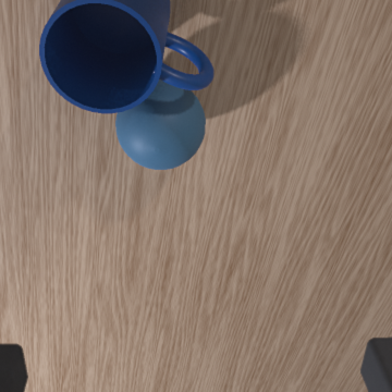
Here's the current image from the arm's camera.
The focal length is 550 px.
[request] Find the left/right offset of the ball relative to the tips of the gripper. Measure in centimetres. Format: JSON Positive means right.
[reply] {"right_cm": -0.3}
[request] Camera view: the mug left or right of the gripper? Format: JSON
[reply] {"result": "left"}
[request] Project the fingertip-to-ball vector onto the approach axis: how long is it? Measure in centimetres. Format: JSON
[reply] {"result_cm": 27.0}
[request] 10 centimetres forward along the gripper axis — would that still leave it short of the mug? Format: JSON
[reply] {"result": true}
